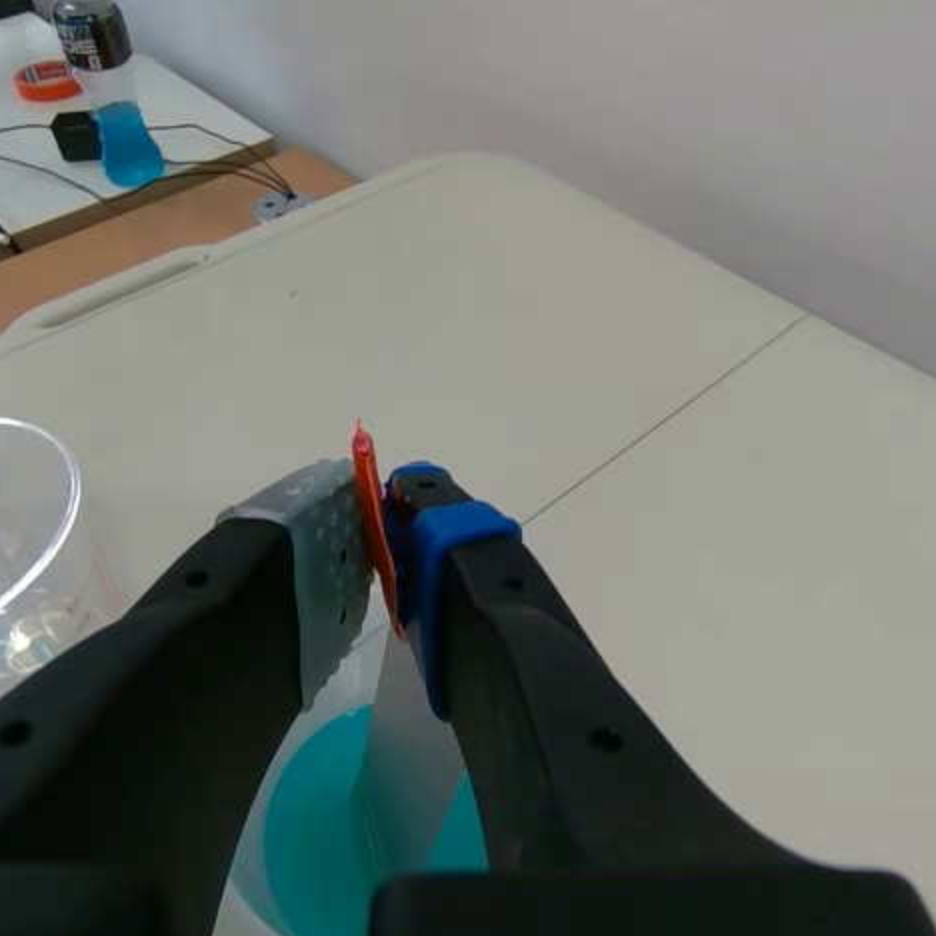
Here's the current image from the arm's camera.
<question>For a two-finger grasp, how wide is the blue solution near (x=133, y=159)? I need it in centimetres.</question>
<answer>5.8</answer>
<question>Work out how far the bottle near (x=93, y=35) is from the camera's viewpoint. I need it in centimetres.</question>
<answer>79.6</answer>
<question>depth from camera for the blue solution near (x=133, y=159)
I need it in centimetres.</question>
<answer>91.2</answer>
<question>how far is it the blue solution near (x=133, y=159) to the bottle near (x=93, y=35)
I need it in centimetres.</question>
<answer>14.3</answer>
